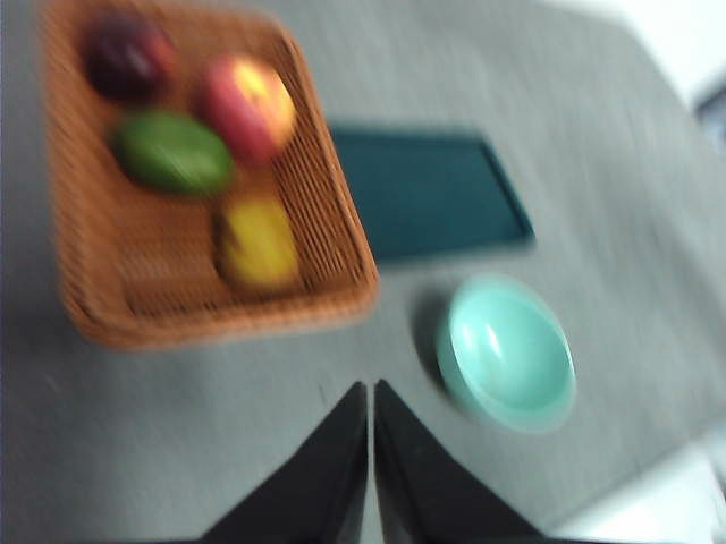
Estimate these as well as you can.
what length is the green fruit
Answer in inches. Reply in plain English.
It's about 3.4 inches long.
